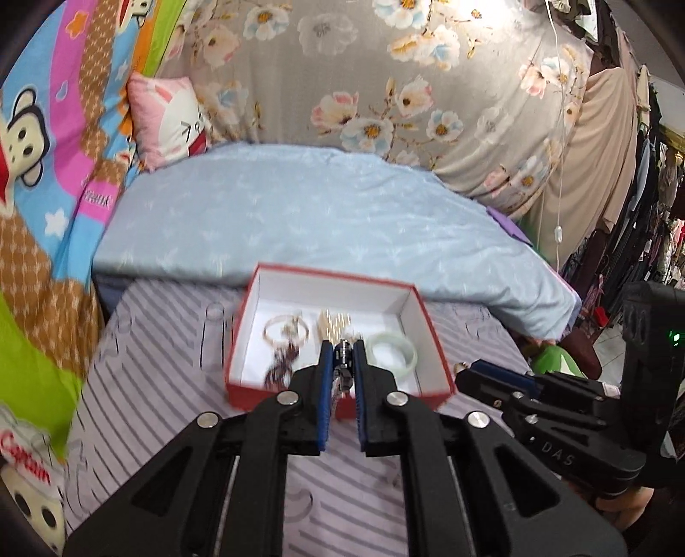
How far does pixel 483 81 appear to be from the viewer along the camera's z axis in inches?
30.52

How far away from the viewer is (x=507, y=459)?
49mm

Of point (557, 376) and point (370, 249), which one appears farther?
point (370, 249)

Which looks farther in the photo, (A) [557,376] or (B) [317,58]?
(B) [317,58]

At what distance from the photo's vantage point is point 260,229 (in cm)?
47.3

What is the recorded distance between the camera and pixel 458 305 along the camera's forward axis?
1.550 feet

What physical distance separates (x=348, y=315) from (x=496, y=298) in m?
0.352

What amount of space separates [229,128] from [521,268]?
1188mm

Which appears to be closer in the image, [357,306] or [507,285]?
[357,306]

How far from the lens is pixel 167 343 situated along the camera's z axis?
0.891ft

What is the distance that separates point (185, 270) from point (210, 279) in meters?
0.045

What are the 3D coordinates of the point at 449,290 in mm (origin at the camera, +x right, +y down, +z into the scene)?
(201, 22, 466)

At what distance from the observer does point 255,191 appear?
606 millimetres

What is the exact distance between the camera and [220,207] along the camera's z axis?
1.663 ft

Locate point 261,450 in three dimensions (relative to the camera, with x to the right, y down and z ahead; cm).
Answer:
(-2.1, 4.5, 5.6)

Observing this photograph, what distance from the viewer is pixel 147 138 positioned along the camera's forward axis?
1.847 feet

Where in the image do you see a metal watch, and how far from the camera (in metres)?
(343,360), 0.116 metres

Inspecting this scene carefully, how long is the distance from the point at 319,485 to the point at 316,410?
0.639 feet
